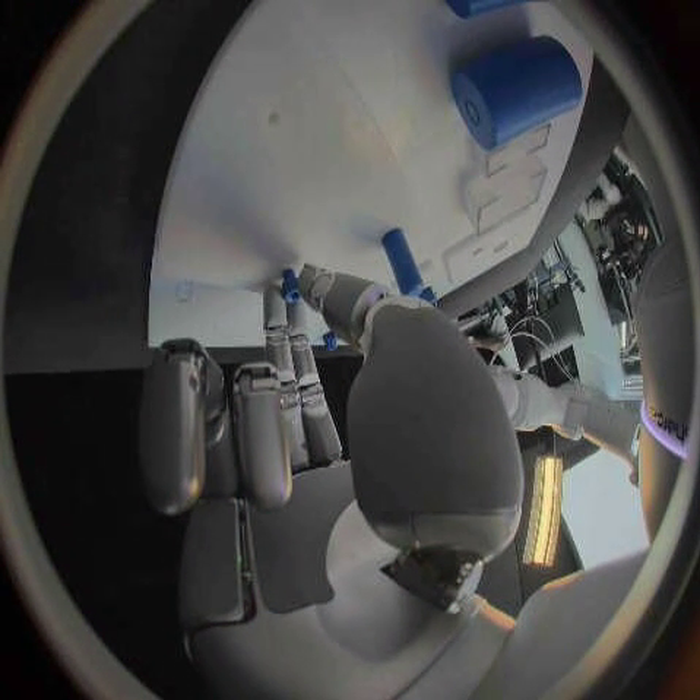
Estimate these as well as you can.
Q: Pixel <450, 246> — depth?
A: About 7.2 inches.
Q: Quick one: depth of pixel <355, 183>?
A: 3.6 inches, roughly.
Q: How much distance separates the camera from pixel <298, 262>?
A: It's 5.1 inches away.
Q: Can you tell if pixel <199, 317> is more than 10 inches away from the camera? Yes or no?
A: No.
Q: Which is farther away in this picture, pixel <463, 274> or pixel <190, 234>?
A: Pixel <463, 274>, by depth.
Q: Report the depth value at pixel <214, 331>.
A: 6.4 inches from the camera.
